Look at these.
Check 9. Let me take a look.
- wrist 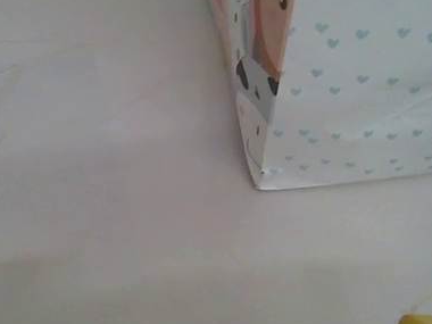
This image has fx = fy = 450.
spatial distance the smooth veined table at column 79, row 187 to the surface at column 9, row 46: 13.3 centimeters.
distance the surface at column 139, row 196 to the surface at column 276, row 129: 6.6 centimeters.
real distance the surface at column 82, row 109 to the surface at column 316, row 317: 15.1 centimeters.
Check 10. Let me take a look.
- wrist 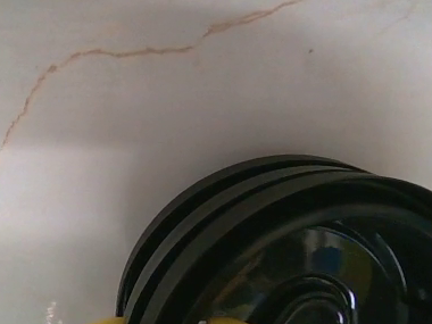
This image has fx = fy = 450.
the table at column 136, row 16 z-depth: 11.7 centimeters.
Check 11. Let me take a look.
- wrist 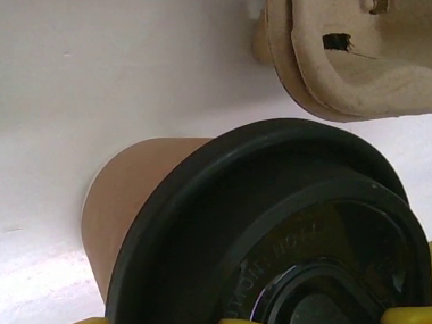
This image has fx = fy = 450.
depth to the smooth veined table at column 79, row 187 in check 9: 19.4 centimeters.
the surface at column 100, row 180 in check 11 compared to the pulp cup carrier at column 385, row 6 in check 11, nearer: The surface at column 100, row 180 in check 11.
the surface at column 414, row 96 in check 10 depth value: 13.0 centimeters.
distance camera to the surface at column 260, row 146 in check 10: 13.0 centimeters.
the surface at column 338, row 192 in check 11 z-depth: 9.4 centimeters.
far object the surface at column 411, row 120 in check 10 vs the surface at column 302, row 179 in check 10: The surface at column 411, row 120 in check 10.
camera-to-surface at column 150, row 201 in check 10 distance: 13.1 centimeters.
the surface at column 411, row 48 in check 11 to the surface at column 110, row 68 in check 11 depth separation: 3.3 centimeters.
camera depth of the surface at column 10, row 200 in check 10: 12.7 centimeters.
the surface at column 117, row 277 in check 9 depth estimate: 16.5 centimeters.
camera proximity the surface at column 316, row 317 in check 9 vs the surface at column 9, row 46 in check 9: The surface at column 316, row 317 in check 9.
